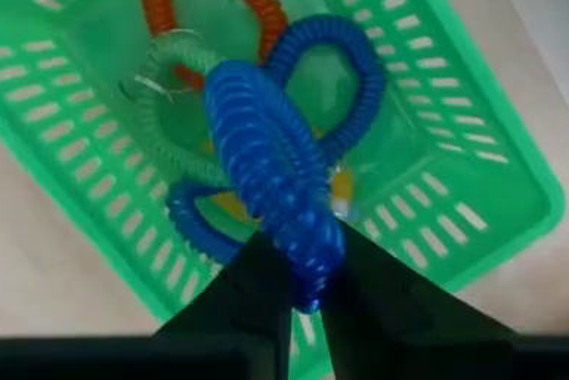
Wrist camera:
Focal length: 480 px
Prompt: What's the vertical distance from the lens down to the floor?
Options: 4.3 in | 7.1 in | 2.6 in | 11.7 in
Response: 7.1 in

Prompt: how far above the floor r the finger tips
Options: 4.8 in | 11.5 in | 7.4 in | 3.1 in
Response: 3.1 in

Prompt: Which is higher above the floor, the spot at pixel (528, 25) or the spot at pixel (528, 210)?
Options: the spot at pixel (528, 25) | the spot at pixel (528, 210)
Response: the spot at pixel (528, 210)

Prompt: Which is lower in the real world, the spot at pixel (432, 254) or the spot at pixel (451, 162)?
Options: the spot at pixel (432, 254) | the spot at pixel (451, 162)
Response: the spot at pixel (451, 162)

